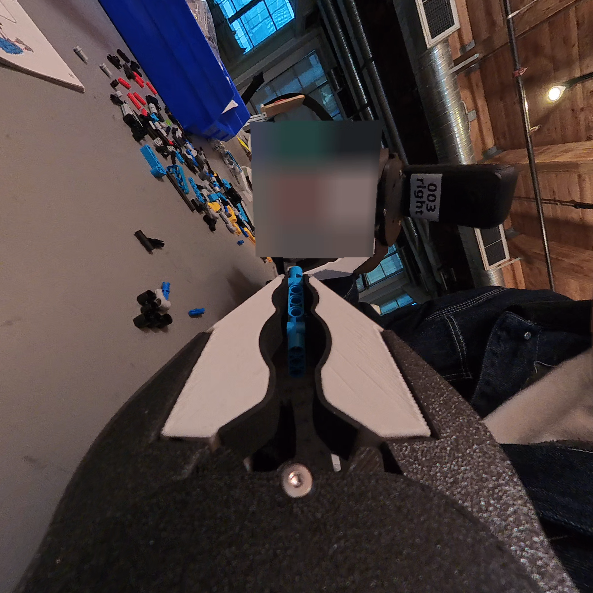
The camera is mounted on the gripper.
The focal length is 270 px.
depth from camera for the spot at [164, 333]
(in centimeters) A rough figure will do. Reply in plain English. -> About 18cm from the camera.
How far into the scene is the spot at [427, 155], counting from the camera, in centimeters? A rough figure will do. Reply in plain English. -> I'd estimate 430cm.
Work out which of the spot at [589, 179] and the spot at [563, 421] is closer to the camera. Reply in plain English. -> It's the spot at [563, 421].
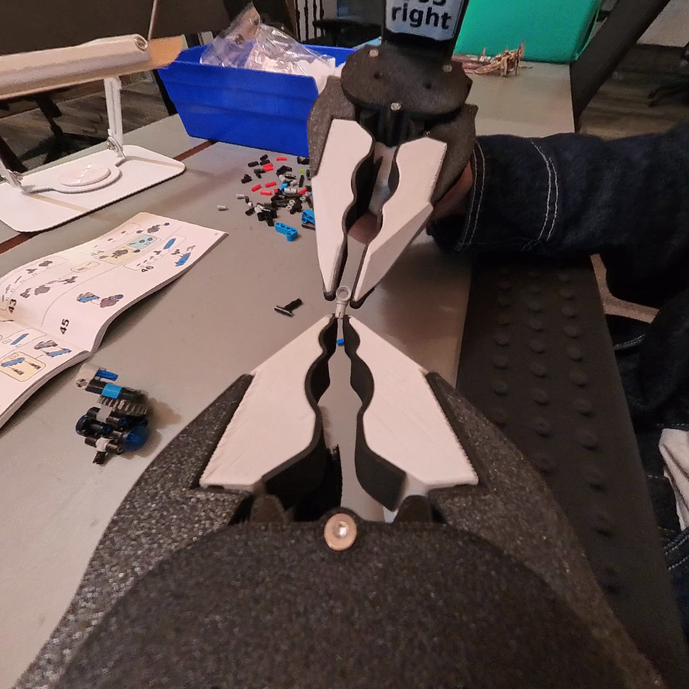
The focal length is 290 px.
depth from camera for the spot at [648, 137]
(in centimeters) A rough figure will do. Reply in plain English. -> About 24cm from the camera.
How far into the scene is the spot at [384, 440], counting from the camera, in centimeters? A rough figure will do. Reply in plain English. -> I'd estimate 7cm.
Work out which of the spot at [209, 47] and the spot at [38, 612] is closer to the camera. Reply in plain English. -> It's the spot at [38, 612].
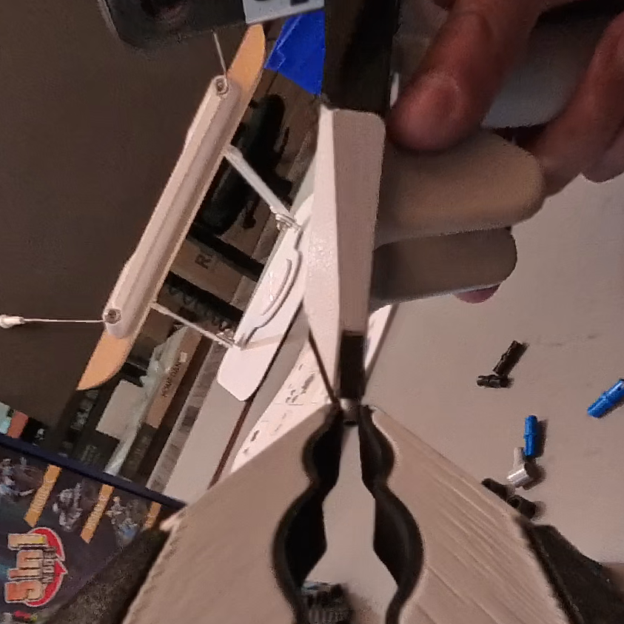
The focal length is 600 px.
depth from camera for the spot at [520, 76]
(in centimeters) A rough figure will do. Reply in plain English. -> About 19cm from the camera.
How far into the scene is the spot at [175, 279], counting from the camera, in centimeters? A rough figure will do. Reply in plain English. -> I'd estimate 219cm.
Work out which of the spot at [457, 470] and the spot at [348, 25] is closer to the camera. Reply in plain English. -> It's the spot at [457, 470].
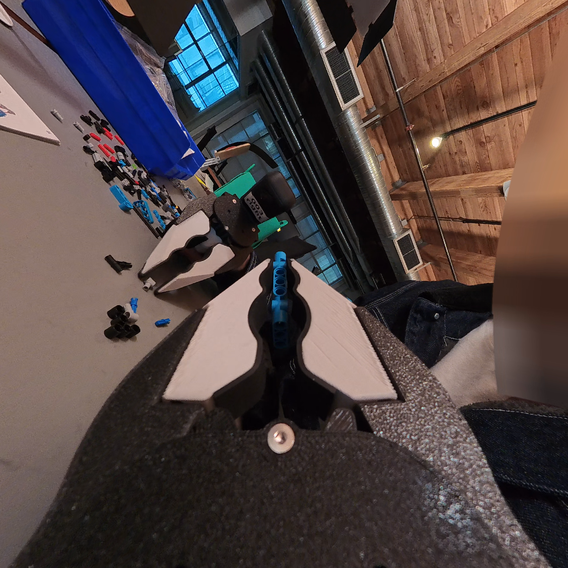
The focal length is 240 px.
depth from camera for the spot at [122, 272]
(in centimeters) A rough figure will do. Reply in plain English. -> About 21cm from the camera.
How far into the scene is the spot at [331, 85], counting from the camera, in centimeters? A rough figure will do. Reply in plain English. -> I'd estimate 308cm.
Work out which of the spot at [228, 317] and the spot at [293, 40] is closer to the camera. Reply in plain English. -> It's the spot at [228, 317].
